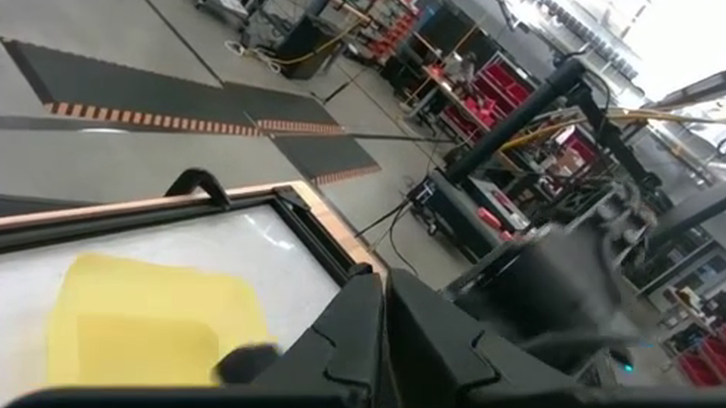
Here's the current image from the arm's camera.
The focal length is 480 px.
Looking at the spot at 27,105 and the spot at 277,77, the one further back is the spot at 277,77.
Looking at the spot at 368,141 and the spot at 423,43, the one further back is the spot at 423,43.
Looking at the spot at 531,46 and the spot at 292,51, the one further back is the spot at 531,46.
